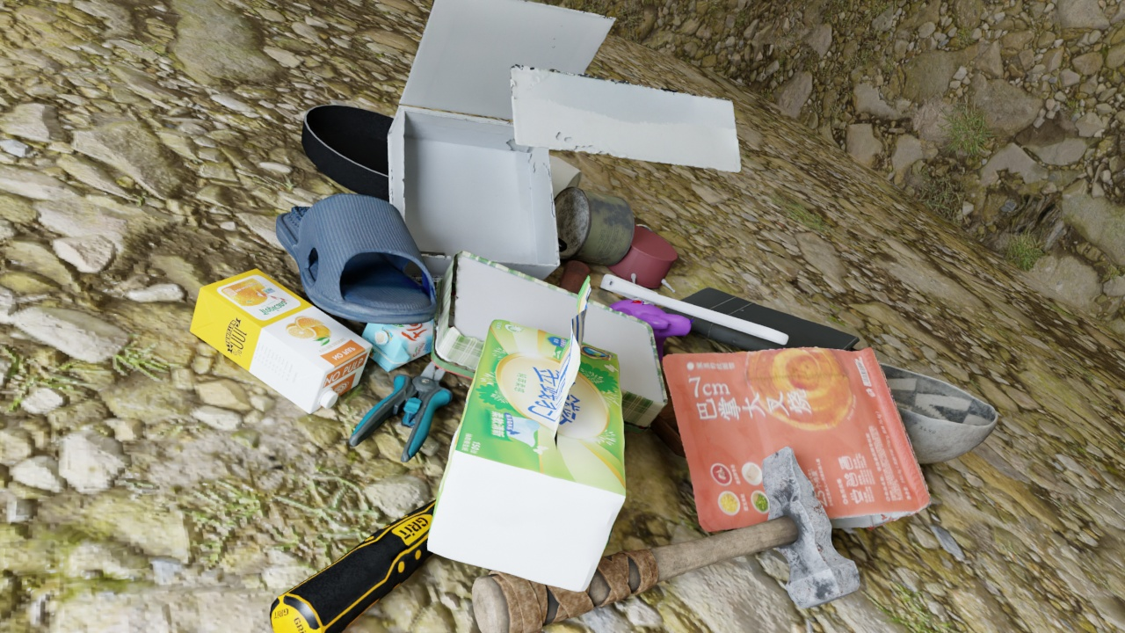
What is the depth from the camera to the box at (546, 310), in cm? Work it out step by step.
Opposite edges: (436, 315), (665, 385)
Actual span parallel to the image plane ≈ 20.7 cm
Apparent span = sqrt((665 - 436)^2 + (385 - 315)^2) = 239 px
Focal length ≈ 810 px
Distance from the camera = focal length * actual span / apparent span = 810 * 20.7 / 239 = 70.2 cm
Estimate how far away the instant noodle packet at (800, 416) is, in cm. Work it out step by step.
Opposite edges: (680, 439), (909, 439)
Actual span parallel to the image plane ≈ 20.7 cm
Apparent span = 909 - 680 = 229 px
Distance from the camera = focal length * actual span / apparent span = 810 * 20.7 / 229 = 73.2 cm
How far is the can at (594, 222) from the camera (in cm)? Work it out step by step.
Opposite edges: (556, 226), (635, 226)
Actual span parallel to the image plane ≈ 9.8 cm
Apparent span = 635 - 556 = 79 px
Distance from the camera = focal length * actual span / apparent span = 810 * 9.8 / 79 = 100.5 cm
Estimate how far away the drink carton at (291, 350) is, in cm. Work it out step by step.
Opposite edges: (201, 287), (353, 388)
Actual span parallel to the image plane ≈ 13.7 cm
Apparent span = sqrt((353 - 201)^2 + (388 - 287)^2) = 182 px
Distance from the camera = focal length * actual span / apparent span = 810 * 13.7 / 182 = 61.0 cm
